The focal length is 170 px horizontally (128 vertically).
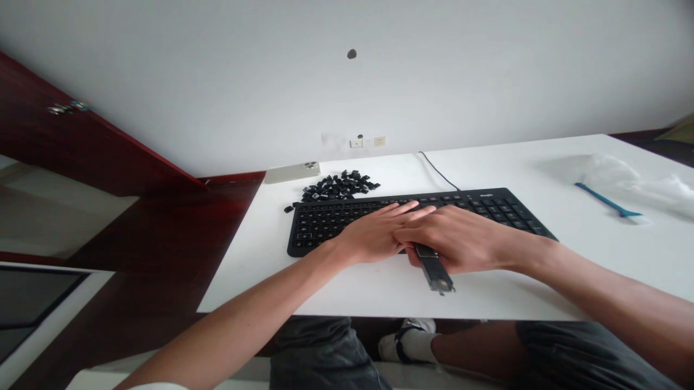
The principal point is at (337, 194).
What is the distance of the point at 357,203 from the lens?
13.82 inches

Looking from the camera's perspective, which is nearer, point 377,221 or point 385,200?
point 377,221

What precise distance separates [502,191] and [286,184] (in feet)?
1.566

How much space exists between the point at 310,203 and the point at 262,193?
6.47 inches

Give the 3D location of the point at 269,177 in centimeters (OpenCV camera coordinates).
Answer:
(-19.8, -6.4, 48.6)

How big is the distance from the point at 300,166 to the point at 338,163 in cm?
11.3

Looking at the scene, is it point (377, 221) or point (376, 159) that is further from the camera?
point (376, 159)

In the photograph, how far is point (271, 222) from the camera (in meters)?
0.369

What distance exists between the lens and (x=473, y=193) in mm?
327

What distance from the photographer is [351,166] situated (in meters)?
0.468

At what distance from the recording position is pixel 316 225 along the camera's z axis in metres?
0.336

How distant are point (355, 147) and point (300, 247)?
1160mm

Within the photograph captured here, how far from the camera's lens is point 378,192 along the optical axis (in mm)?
388

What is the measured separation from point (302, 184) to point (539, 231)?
461 millimetres

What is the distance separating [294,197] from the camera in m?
0.413

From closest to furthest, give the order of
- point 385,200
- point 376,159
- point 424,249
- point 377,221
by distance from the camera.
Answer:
point 424,249
point 377,221
point 385,200
point 376,159

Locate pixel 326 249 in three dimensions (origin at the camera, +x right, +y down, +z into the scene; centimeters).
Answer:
(-1.8, 10.8, 24.9)

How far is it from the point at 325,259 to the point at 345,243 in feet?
0.129

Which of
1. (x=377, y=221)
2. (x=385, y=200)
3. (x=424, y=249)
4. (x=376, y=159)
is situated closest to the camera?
(x=424, y=249)

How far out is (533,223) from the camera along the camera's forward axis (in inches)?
10.63

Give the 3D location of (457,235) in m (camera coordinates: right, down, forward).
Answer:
(0.134, 0.061, 0.188)

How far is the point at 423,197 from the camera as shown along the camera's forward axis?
0.334 m
